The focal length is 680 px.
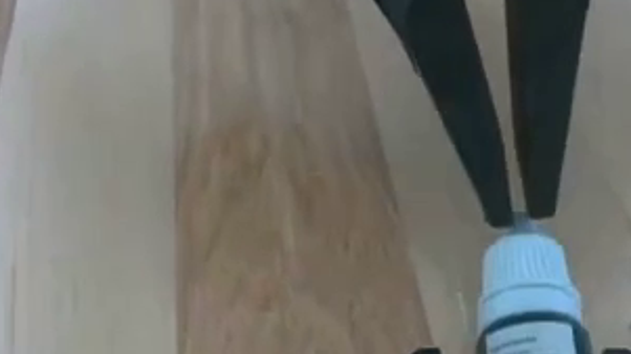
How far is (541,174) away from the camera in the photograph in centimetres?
11.1

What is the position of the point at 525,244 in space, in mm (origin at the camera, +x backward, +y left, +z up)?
(-110, -35, -11)

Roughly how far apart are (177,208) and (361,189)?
1.55 inches

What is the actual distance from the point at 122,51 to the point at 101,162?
0.039 metres

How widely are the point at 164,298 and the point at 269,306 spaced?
0.83 inches

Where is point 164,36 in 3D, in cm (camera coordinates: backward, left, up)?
(-19.4, 3.8, 3.6)

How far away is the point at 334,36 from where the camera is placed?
181 mm

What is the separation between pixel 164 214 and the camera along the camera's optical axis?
6.02 inches

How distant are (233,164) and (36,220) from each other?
4.3 centimetres

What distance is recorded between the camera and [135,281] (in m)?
0.143

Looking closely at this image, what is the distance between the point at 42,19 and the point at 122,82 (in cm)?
4.1

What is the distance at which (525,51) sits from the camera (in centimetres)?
10.8

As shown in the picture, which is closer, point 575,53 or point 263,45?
point 575,53

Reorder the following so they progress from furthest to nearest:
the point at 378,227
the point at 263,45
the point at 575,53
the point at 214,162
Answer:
the point at 263,45 → the point at 214,162 → the point at 378,227 → the point at 575,53

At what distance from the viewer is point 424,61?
11.1cm

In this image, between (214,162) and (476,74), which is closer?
(476,74)

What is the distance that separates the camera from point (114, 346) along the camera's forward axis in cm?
13.4

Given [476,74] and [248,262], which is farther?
[248,262]

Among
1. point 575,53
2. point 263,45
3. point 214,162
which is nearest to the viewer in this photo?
point 575,53

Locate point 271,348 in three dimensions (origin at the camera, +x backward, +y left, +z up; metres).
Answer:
(-0.126, 0.008, -0.031)

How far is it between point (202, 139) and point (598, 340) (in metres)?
0.099

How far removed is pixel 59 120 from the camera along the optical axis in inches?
7.08

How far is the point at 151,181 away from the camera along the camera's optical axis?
0.526 feet
